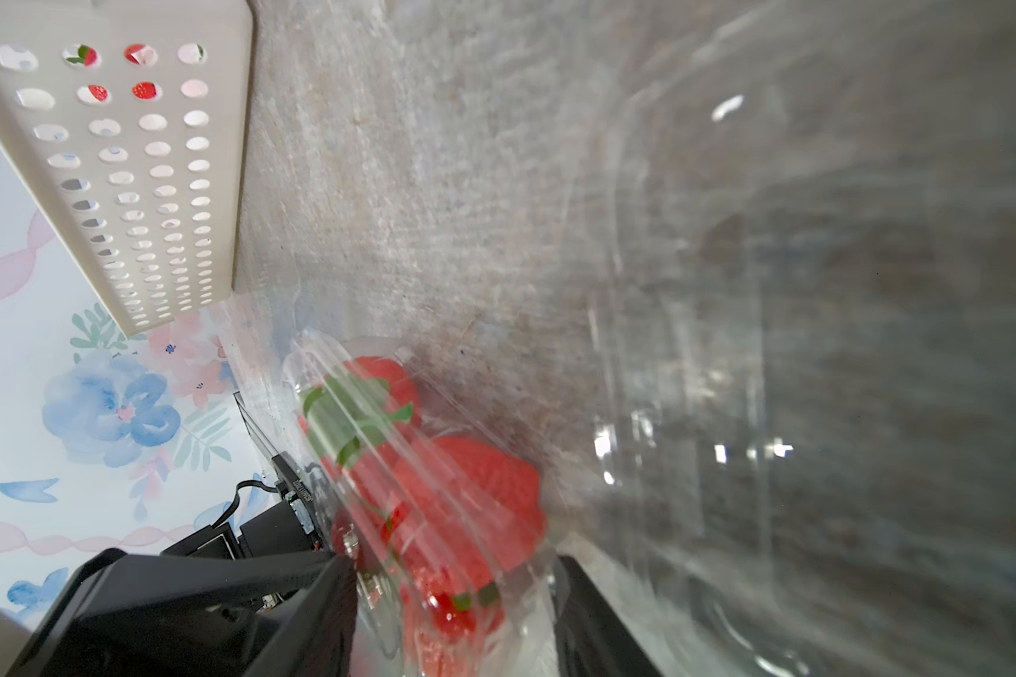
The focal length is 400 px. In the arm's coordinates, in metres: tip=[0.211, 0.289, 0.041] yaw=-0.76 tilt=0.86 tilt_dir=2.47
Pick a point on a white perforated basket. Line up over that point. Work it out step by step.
White perforated basket: pixel (126, 162)
Going straight down, the gripper lands at: (462, 577)
Gap right in the picture ≈ -0.186 m
Gap up in the picture ≈ 0.071 m
Picture right, in the arm's axes = (cos(yaw), sin(yaw)) = (cos(-0.76), sin(-0.76)) = (0.725, -0.689)
Picture up, in the arm's axes = (-sin(yaw), cos(yaw)) = (0.689, 0.725)
Move = gap right × picture right + gap up × picture up = -0.186 × (0.725, -0.689) + 0.071 × (0.689, 0.725) = (-0.086, 0.180) m
New position = tip + move = (0.211, 0.289) + (-0.086, 0.180) = (0.125, 0.469) m
Distance to move = √((-0.086)² + 0.180²) = 0.199 m
Already lined up (within 0.02 m)? 0.199 ≥ 0.02, so no
